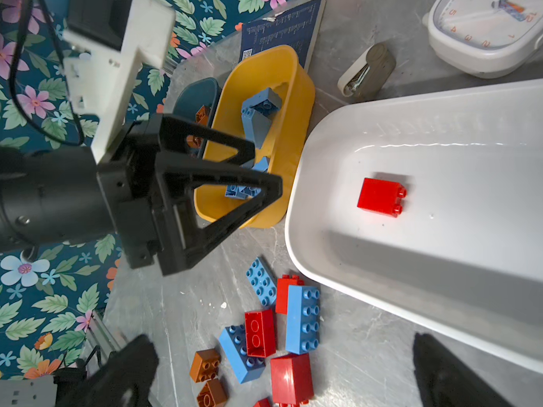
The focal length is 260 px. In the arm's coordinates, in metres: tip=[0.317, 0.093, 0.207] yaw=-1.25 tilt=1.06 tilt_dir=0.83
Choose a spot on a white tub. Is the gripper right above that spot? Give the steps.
White tub: at (504, 260)
Spot straight below the gripper: (420, 333)
Offset right in the image ≈ 0.072 m
Offset up in the image ≈ 0.052 m
Image right, in the arm's axes = (cos(yaw), sin(yaw)) = (cos(-1.25), sin(-1.25)) = (0.315, -0.949)
Image up, in the arm's axes = (-sin(yaw), cos(yaw)) = (0.949, 0.315)
Move = offset right × image right + offset up × image up = 0.072 × (0.315, -0.949) + 0.052 × (0.949, 0.315) = (0.072, -0.052) m
Target = tip + move = (0.317, 0.093) + (0.072, -0.052) = (0.389, 0.041) m
Length of the move = √(0.072² + (-0.052)²) = 0.089 m
Lined up (within 0.02 m)? 0.089 ≥ 0.02, so no
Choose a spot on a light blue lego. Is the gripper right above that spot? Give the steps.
Light blue lego: at (247, 367)
Spot straight below the gripper: (420, 333)
Offset right in the image ≈ -0.193 m
Offset up in the image ≈ -0.040 m
Image right, in the arm's axes = (cos(yaw), sin(yaw)) = (cos(-1.25), sin(-1.25)) = (0.315, -0.949)
Image up, in the arm's axes = (-sin(yaw), cos(yaw)) = (0.949, 0.315)
Move = offset right × image right + offset up × image up = -0.193 × (0.315, -0.949) + (-0.040) × (0.949, 0.315) = (-0.099, 0.171) m
Target = tip + move = (0.317, 0.093) + (-0.099, 0.171) = (0.218, 0.264) m
Length of the move = √((-0.099)² + 0.171²) = 0.198 m
Lined up (within 0.02 m)? 0.198 ≥ 0.02, so no
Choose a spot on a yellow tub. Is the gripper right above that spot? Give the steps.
Yellow tub: at (270, 68)
Spot straight below the gripper: (420, 333)
Offset right in the image ≈ -0.133 m
Offset up in the image ≈ 0.344 m
Image right, in the arm's axes = (cos(yaw), sin(yaw)) = (cos(-1.25), sin(-1.25)) = (0.315, -0.949)
Image up, in the arm's axes = (-sin(yaw), cos(yaw)) = (0.949, 0.315)
Move = offset right × image right + offset up × image up = -0.133 × (0.315, -0.949) + 0.344 × (0.949, 0.315) = (0.285, 0.235) m
Target = tip + move = (0.317, 0.093) + (0.285, 0.235) = (0.602, 0.328) m
Length of the move = √(0.285² + 0.235²) = 0.369 m
Lined up (within 0.02 m)? 0.369 ≥ 0.02, so no
